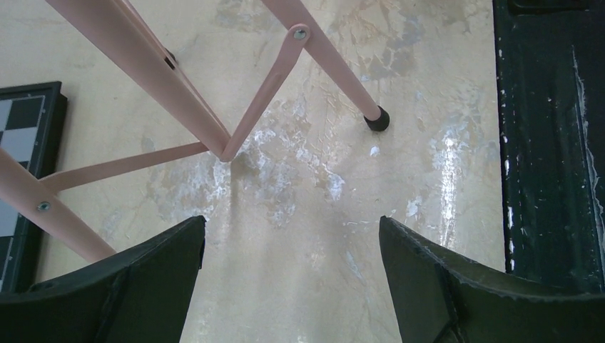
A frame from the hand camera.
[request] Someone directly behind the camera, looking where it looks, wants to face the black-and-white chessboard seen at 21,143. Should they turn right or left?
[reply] left
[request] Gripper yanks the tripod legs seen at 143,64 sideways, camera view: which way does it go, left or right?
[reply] right
